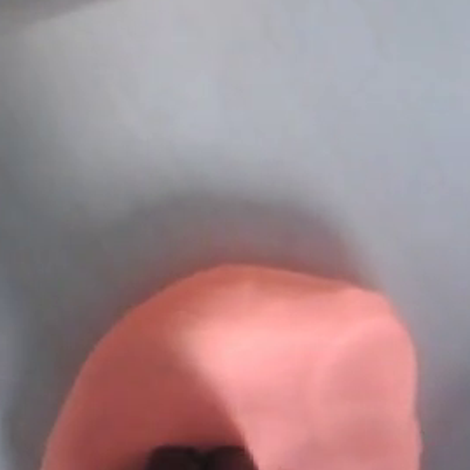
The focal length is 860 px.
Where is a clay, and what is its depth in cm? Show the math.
Pixel: (285, 366)
Opposite edges: (53, 429), (417, 424)
Apparent size = √((417 − 53)² + (429 − 424)²) = 364 px
Actual size ≈ 5.0 cm
Distance = focal length × actual size ÷ apparent size = 860 × 5.0 ÷ 364 = 11.8 cm
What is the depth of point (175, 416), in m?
0.115
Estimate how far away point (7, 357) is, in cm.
12.6
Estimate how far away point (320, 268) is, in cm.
11.9
